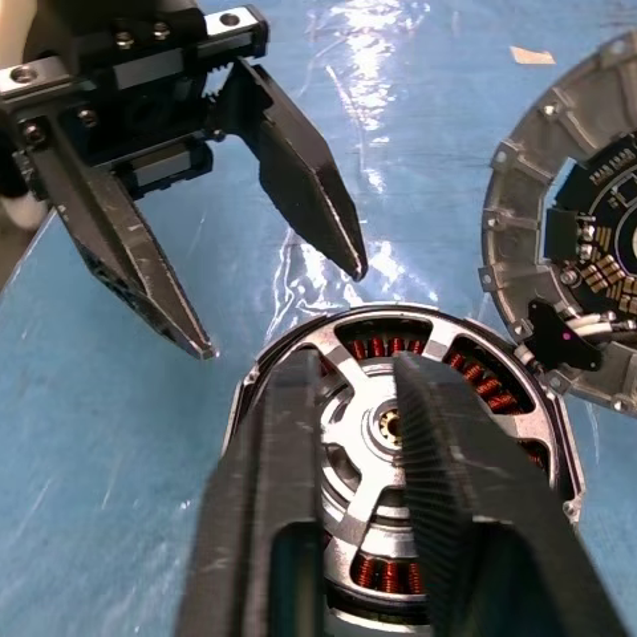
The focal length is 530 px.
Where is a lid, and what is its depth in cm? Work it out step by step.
Position in the image: (604, 212)
Opposite edges: (603, 45), (603, 404)
Size in the image = 404 - 45 = 359 px
Real size ≈ 8.3 cm
Depth = focal length · real size / size in the image = 530 · 8.3 / 359 = 12.3 cm
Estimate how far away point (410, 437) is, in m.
0.081
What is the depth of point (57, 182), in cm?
12.5
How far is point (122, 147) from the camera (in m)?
0.155
